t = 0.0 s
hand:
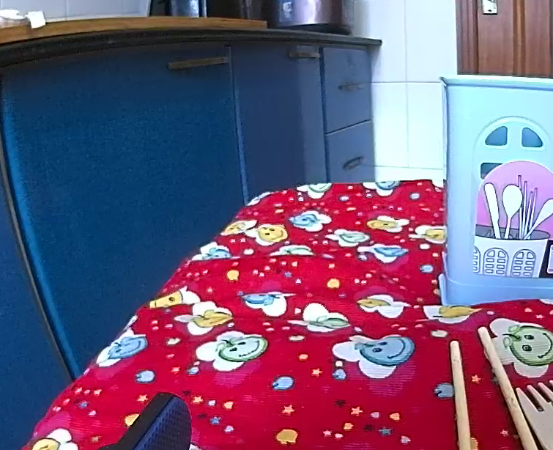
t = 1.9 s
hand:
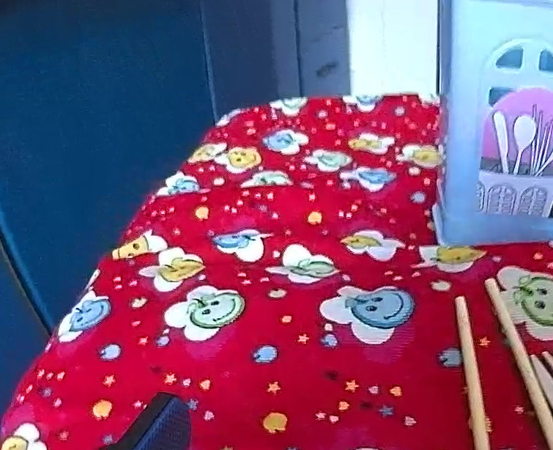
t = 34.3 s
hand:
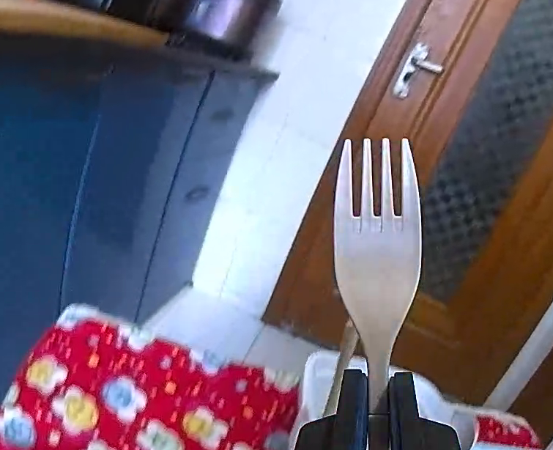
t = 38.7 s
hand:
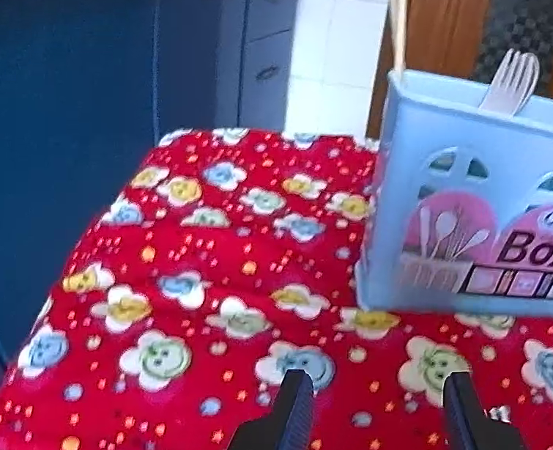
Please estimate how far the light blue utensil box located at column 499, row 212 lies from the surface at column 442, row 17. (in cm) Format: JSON {"answer_cm": 125.0}
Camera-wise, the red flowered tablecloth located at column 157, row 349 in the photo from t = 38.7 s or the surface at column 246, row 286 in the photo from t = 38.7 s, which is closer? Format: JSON {"answer": "red flowered tablecloth located at column 157, row 349 in the photo from t = 38.7 s"}
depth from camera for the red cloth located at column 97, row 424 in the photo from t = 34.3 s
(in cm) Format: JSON {"answer_cm": 31.7}
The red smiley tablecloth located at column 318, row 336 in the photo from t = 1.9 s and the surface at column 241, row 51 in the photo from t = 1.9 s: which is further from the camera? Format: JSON {"answer": "surface at column 241, row 51 in the photo from t = 1.9 s"}
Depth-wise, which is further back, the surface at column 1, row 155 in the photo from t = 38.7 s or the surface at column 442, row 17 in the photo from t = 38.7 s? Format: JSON {"answer": "surface at column 442, row 17 in the photo from t = 38.7 s"}
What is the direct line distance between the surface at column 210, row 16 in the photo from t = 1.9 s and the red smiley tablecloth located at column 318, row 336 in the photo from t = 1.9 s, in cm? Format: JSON {"answer_cm": 72.3}
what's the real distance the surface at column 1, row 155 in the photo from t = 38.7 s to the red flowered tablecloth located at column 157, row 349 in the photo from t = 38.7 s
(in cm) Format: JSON {"answer_cm": 41.9}
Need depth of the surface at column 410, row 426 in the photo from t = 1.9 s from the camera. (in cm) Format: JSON {"answer_cm": 14.4}
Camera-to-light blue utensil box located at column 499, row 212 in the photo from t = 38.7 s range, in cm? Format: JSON {"answer_cm": 21.9}
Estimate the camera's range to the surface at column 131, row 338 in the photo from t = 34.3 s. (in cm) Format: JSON {"answer_cm": 41.1}
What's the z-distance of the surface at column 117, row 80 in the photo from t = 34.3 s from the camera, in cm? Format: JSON {"answer_cm": 67.1}
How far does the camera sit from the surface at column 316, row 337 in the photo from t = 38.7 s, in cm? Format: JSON {"answer_cm": 24.5}
